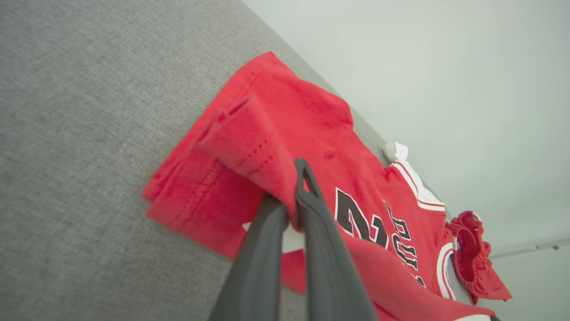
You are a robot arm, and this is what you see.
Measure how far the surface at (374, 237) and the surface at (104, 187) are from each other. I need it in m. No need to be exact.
0.22 m.
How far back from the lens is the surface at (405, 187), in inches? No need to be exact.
12 in.
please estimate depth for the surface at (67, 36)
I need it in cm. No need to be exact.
11 cm.
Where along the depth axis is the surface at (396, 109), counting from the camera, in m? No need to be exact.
0.58 m.
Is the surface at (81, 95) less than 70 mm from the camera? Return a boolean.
False
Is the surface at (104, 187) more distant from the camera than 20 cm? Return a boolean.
False
